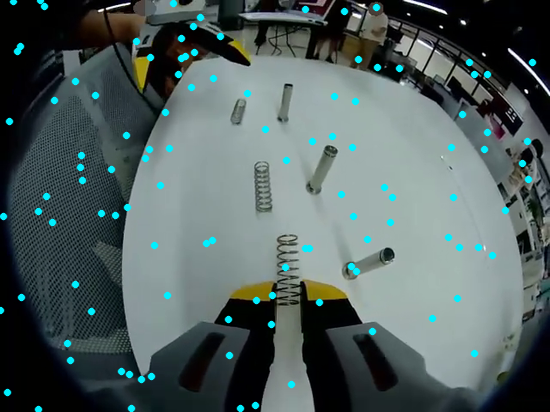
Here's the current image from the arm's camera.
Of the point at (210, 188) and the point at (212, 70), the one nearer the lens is the point at (210, 188).
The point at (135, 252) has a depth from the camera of 13 centimetres.
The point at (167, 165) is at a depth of 19 centimetres.
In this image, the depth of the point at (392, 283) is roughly 15 centimetres.
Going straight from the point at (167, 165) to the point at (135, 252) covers 11 centimetres.
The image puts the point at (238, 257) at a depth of 15 centimetres.
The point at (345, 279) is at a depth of 15 centimetres.
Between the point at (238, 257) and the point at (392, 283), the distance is 15 centimetres.
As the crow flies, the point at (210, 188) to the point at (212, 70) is 38 centimetres.
